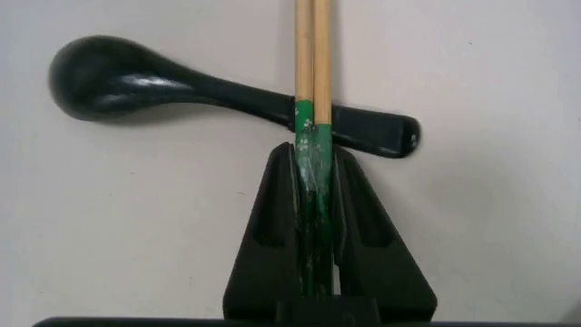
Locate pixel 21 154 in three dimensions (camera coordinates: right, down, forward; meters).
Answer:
(-0.149, -0.004, 0.165)

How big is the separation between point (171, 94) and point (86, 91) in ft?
0.121

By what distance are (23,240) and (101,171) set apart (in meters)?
0.051

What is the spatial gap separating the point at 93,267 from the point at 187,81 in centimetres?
10.8

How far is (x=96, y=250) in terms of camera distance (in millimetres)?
155

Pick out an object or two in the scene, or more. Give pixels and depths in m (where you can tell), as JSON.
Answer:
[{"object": "chopsticks", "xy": [313, 82]}, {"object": "spoon", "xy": [135, 77], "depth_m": 0.136}]

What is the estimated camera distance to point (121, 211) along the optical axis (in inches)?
6.29

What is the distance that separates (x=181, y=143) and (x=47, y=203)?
7.8 cm

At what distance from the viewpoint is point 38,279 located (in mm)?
152

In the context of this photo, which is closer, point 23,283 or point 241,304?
point 241,304

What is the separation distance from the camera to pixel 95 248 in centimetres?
15.5

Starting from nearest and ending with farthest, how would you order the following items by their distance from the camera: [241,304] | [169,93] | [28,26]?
[241,304]
[169,93]
[28,26]

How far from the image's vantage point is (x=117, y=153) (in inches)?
6.54

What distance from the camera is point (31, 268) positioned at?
0.153 metres

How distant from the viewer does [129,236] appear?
0.516ft

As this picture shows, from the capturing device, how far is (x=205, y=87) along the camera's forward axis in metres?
0.139

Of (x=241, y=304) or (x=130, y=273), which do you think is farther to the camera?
(x=130, y=273)

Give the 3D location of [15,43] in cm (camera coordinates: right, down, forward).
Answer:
(-16.4, -7.1, 17.9)
